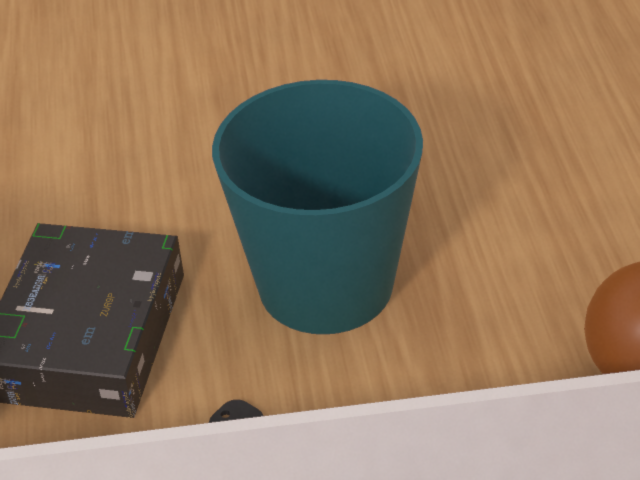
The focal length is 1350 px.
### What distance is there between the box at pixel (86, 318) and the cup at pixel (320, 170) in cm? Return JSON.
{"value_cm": 12.6}

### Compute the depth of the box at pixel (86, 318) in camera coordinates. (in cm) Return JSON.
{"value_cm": 57.3}

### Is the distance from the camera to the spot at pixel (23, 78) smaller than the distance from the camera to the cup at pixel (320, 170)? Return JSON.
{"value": false}

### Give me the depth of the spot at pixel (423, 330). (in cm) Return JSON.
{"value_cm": 59.6}

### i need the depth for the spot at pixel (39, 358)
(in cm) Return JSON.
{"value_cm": 55.8}

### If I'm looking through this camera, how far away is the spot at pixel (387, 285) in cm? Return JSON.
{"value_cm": 59.3}

